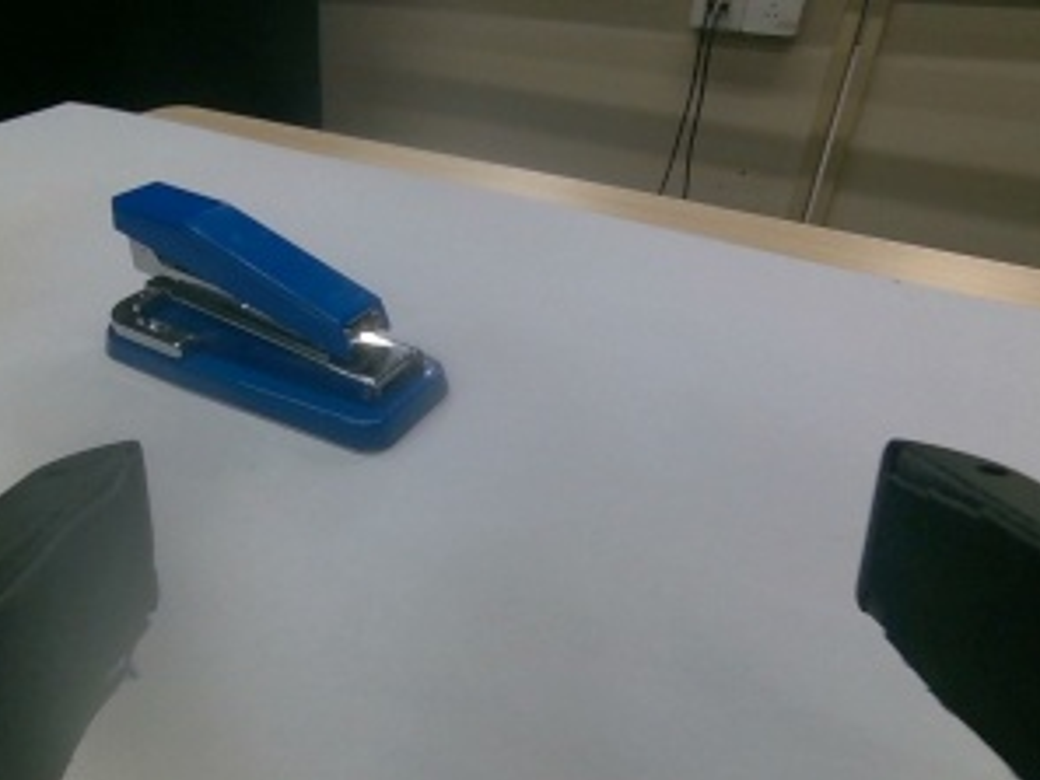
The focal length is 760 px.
the blue stapler at pixel (250, 323) width, estimated: 0.057m
